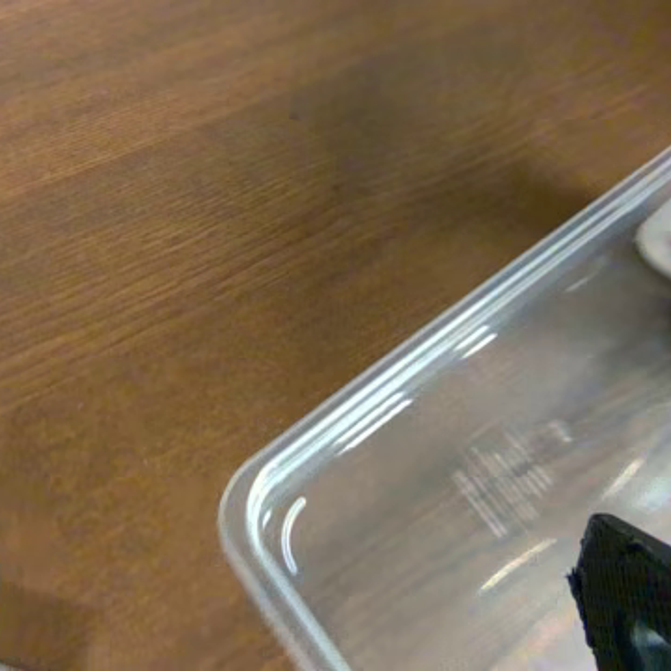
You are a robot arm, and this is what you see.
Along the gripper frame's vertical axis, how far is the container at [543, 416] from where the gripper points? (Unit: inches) down: 3.6
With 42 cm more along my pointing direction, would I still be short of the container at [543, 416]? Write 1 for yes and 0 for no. 0
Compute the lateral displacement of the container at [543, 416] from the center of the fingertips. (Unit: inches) right: 4.9
